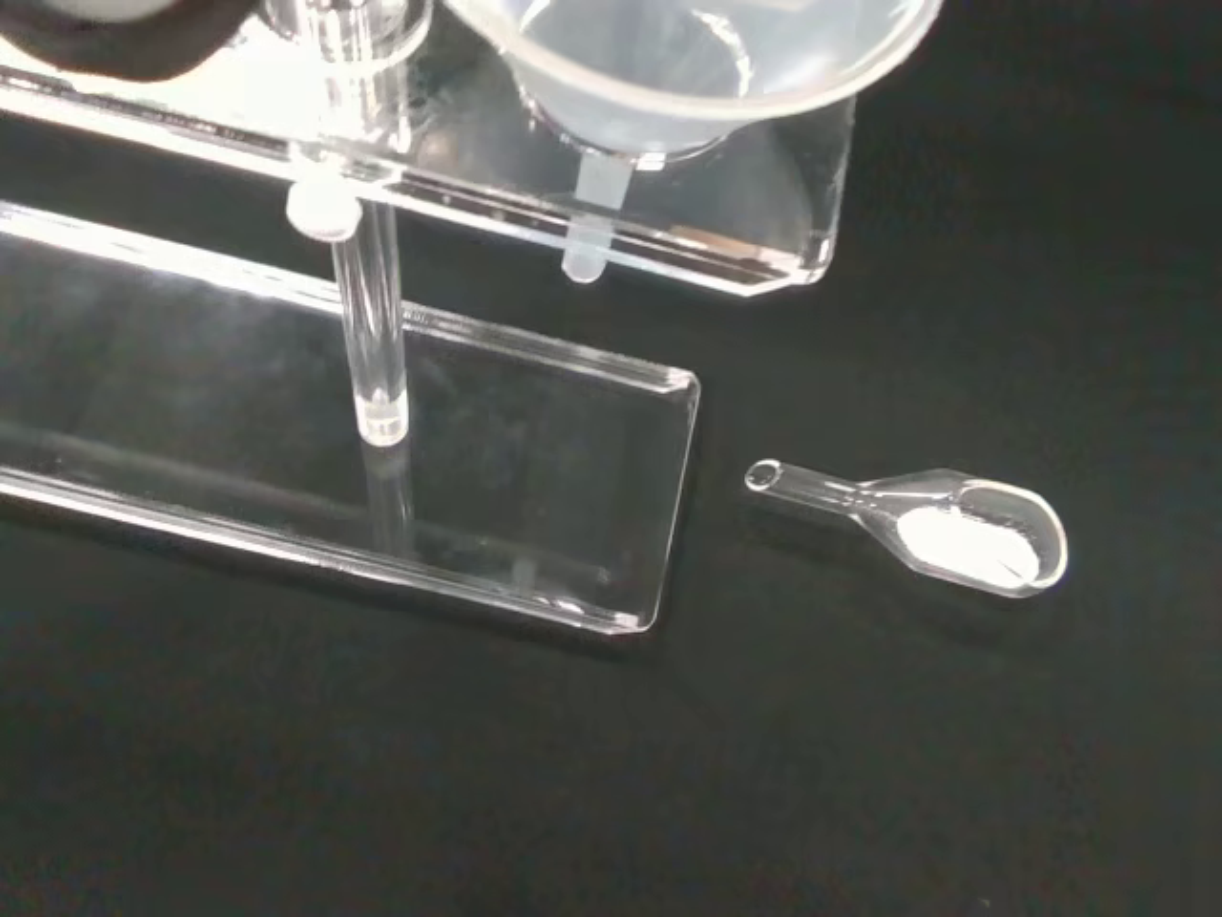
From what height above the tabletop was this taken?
13.7 inches
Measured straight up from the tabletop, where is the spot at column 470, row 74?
7.1 inches
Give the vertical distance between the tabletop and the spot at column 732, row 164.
7.2 inches
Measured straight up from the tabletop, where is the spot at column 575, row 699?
0.0 inches
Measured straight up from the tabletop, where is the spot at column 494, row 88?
7.1 inches
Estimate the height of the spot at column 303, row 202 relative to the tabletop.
5.9 inches
